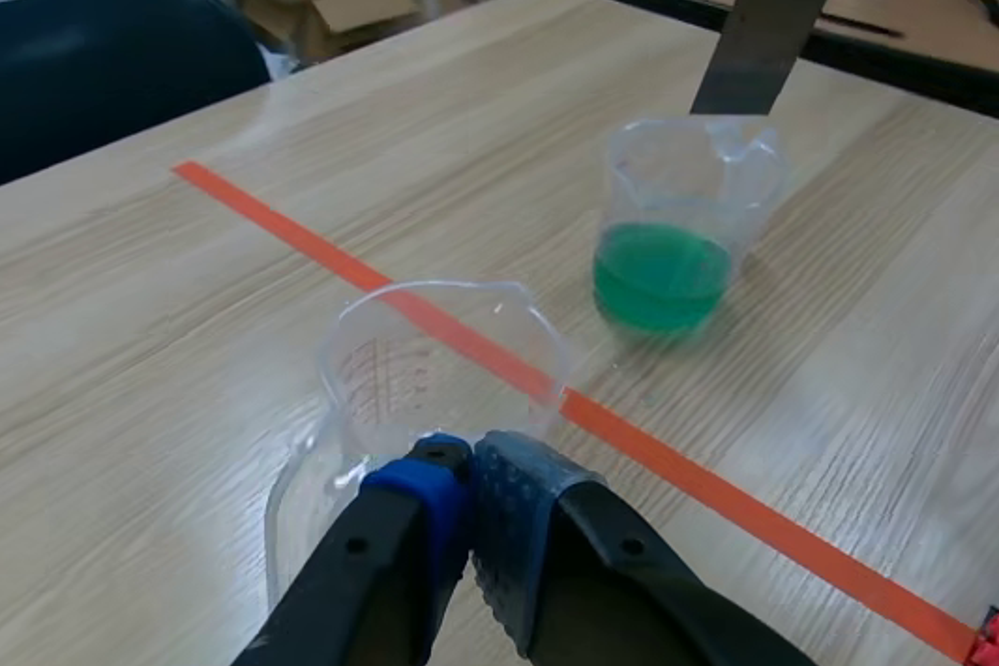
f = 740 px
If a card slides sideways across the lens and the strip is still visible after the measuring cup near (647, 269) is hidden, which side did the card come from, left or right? left
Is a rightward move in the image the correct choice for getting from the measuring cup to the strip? yes
